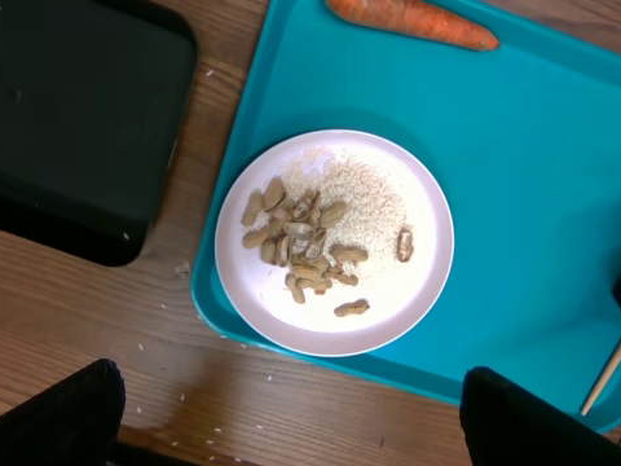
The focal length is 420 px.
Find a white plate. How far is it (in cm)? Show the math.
Location: (302, 328)
Edge pixels: (215, 243), (453, 243)
Apparent size = 453 - 215 = 238 px
Real size ~ 18.8 cm
Distance = focal length * real size / apparent size = 420 * 18.8 / 238 = 33.2 cm
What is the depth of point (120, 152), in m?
0.328
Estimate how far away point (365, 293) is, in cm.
35.5
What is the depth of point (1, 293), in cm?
36.5
